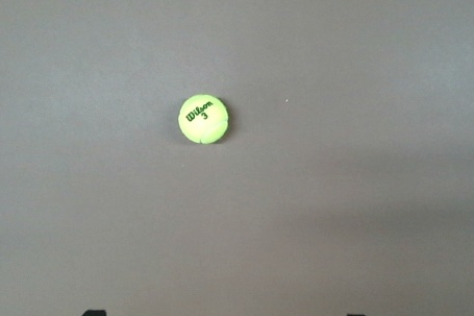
**Question:** Could you tell me whether the ball at (203, 114) would fit into a gap 3.9 centimeters wide?
**Answer:** No.

**Question:** Checking: how far is the ball at (203, 114) from my camera right now (centimetres)?
**Answer:** 54.4 centimeters, roughly.

